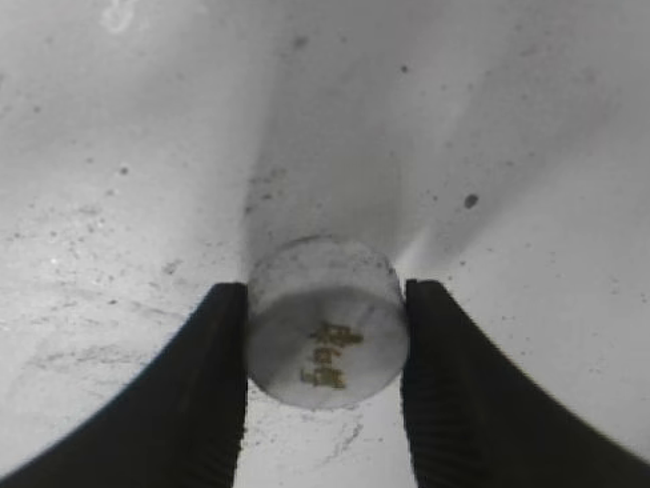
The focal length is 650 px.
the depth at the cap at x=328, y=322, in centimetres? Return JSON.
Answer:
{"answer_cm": 10.5}
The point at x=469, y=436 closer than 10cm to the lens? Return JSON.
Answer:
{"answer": true}
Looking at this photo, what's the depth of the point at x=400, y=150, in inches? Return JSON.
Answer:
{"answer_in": 4.6}
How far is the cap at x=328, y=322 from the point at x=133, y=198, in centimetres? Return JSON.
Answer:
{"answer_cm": 4.3}
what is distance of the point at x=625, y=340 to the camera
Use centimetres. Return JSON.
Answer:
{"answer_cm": 14.3}
